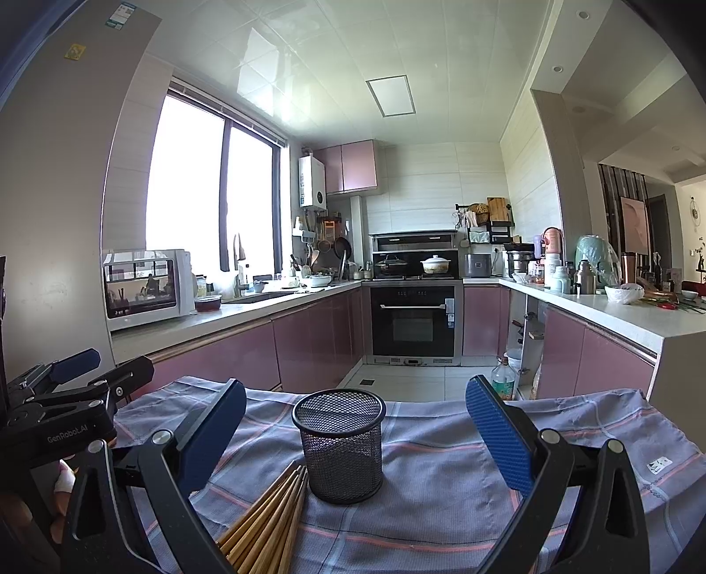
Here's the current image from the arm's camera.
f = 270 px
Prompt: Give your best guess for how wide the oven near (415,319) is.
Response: Approximately 88 cm.

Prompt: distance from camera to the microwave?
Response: Approximately 71 cm.

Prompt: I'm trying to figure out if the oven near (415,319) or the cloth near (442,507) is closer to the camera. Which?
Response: The cloth.

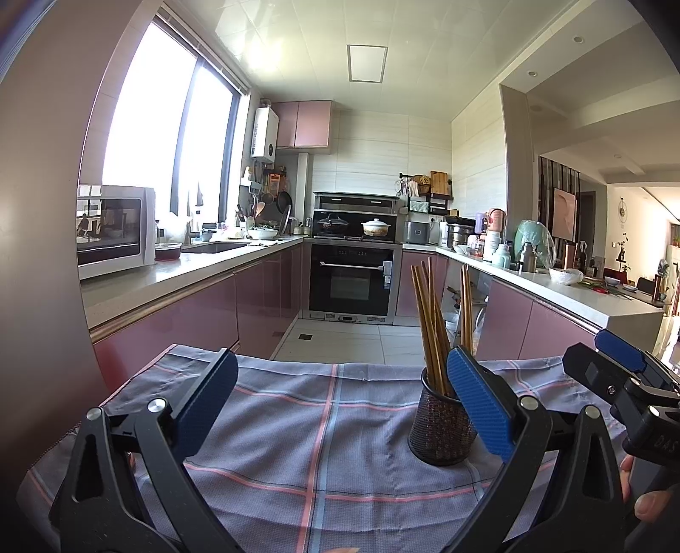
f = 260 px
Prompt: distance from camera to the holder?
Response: Approximately 22 cm.

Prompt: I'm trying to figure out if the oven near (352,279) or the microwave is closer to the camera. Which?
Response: The microwave.

